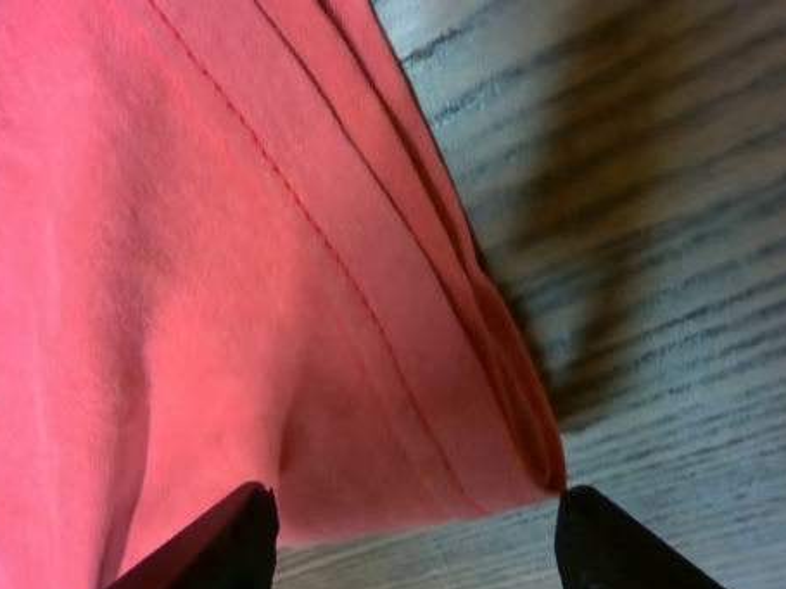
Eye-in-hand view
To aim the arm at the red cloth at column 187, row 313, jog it 0.042 m to the left and 0.027 m up.
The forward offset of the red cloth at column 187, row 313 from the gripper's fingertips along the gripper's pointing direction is 0.022 m.
